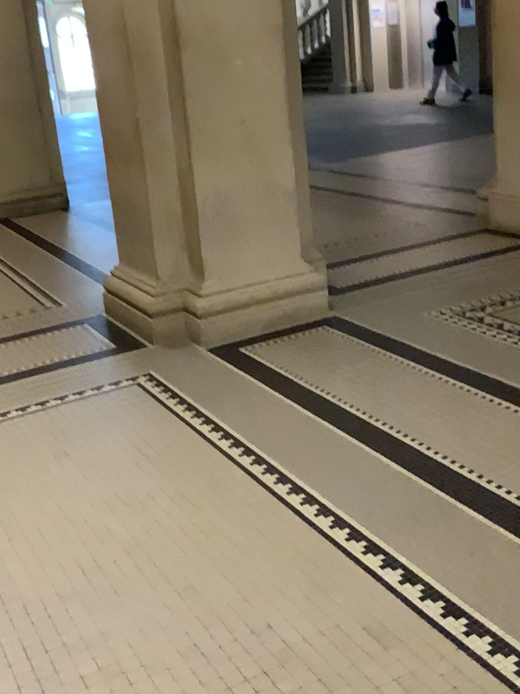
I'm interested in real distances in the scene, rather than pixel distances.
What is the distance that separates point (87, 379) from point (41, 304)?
49.0 inches

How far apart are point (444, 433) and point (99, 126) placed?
237 centimetres

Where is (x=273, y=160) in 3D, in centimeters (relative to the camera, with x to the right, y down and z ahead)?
(7, -90, 423)

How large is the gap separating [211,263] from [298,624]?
2308 millimetres

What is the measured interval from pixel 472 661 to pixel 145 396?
6.27 feet

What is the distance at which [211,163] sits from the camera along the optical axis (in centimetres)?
405

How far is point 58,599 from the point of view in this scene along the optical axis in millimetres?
2332

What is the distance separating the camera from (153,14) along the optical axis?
379 cm

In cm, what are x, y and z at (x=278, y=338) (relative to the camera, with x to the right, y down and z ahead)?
(8, -4, 412)

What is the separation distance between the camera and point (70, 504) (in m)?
2.80

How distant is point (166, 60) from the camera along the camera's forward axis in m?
3.87

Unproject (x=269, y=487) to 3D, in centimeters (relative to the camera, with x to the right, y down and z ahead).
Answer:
(3, 43, 279)

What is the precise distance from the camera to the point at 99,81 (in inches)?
164

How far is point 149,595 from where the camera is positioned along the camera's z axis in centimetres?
232

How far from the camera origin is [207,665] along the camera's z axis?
2051 millimetres

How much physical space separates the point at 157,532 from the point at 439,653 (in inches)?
35.7

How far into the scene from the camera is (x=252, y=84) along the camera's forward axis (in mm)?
4052

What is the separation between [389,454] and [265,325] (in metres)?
1.45
